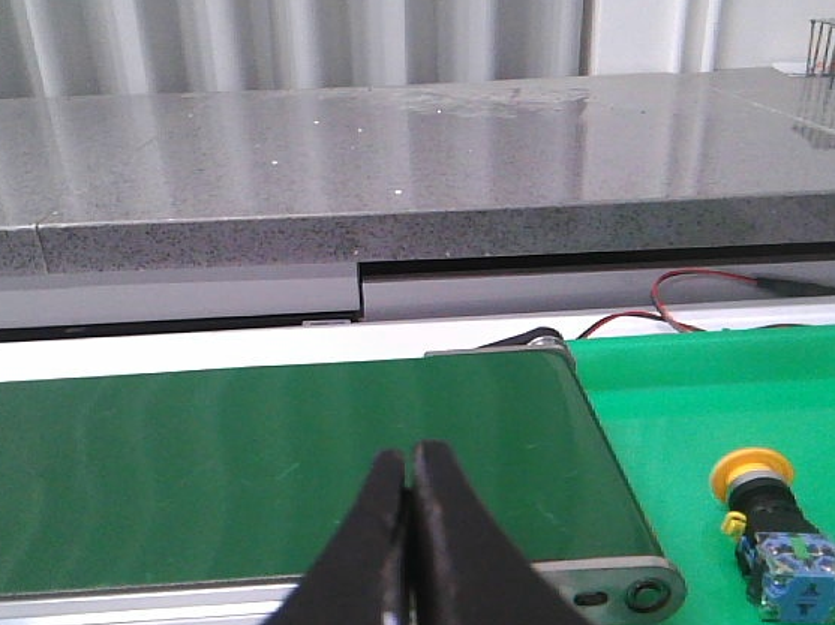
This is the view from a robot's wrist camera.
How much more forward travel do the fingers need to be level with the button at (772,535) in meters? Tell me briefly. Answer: Roughly 0.162 m ahead of the tips.
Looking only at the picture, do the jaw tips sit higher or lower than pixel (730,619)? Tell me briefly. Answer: In the picture, the jaw tips appear higher than pixel (730,619).
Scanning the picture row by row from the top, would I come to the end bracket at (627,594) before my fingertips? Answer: No.
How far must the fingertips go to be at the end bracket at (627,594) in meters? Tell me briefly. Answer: Approximately 0.172 m.
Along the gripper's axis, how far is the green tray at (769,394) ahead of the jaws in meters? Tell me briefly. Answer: Still 0.319 m.
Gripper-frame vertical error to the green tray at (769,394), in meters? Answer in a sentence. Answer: Go 0.147 m down.
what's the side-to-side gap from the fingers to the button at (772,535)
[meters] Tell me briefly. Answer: Probably 0.150 m right.
